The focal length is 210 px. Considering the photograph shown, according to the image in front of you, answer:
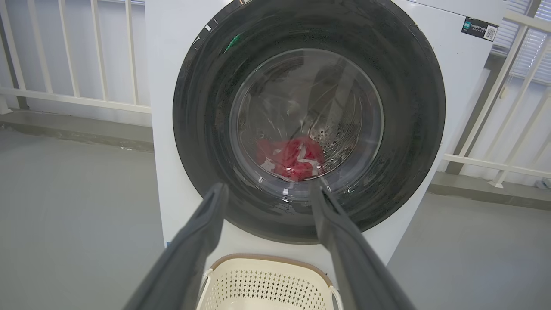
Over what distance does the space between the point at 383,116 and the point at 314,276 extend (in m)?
0.389

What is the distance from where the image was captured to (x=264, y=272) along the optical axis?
0.507 metres

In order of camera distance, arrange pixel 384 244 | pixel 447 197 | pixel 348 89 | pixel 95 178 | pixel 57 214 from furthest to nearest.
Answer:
1. pixel 447 197
2. pixel 95 178
3. pixel 57 214
4. pixel 384 244
5. pixel 348 89

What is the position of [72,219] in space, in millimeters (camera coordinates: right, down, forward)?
(-693, 240, 679)

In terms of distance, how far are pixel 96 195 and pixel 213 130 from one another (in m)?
0.762

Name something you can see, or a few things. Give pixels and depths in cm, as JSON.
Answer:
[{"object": "low grey kerb", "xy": [73, 129], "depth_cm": 100.5}]

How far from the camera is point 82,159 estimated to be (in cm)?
101.1

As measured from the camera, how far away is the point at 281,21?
0.949 feet

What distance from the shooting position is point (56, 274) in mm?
509

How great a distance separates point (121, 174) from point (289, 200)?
90.0 centimetres

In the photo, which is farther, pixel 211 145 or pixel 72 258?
pixel 72 258

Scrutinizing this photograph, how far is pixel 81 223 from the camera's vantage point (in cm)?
67.2

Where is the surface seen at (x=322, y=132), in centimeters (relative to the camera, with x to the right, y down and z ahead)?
(10.3, -3.7, 46.1)

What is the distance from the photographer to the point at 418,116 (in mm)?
340

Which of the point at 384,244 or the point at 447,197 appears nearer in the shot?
the point at 384,244

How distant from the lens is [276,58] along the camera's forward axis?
343 mm

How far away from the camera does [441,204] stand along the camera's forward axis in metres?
1.107

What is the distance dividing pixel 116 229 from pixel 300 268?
0.616 meters
